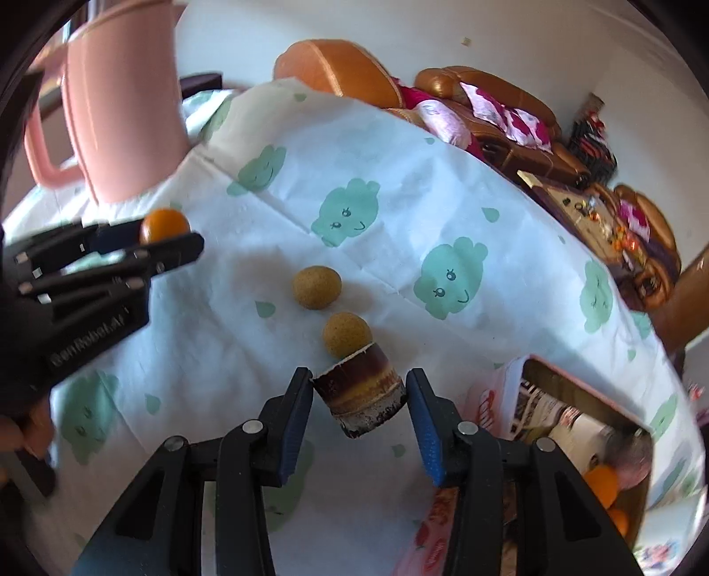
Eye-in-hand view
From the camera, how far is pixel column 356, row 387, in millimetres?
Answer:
101 millimetres
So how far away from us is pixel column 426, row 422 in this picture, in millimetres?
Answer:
85 millimetres
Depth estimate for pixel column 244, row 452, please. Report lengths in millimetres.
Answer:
62 millimetres
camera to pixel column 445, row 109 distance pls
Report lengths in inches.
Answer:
37.9 inches
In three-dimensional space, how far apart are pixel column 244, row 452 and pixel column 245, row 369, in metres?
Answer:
0.087 metres
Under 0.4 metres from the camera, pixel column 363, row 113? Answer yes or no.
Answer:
Yes
